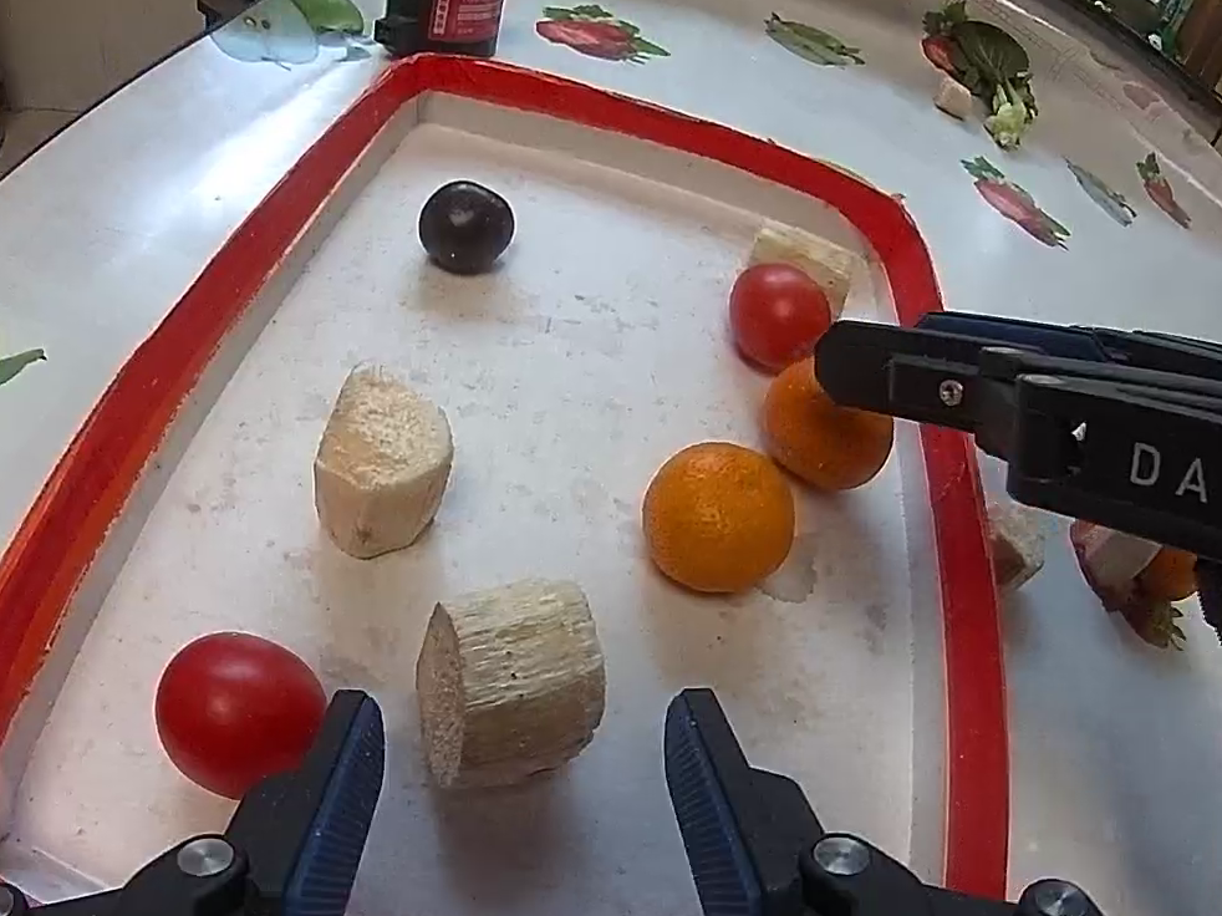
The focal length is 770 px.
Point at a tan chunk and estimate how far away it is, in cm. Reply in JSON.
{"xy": [383, 451], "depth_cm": 15.0}
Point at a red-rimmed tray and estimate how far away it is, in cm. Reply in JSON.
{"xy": [37, 579], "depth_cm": 13.0}
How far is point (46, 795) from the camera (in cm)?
12.6
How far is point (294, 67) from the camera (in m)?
0.29
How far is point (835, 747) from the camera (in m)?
0.16
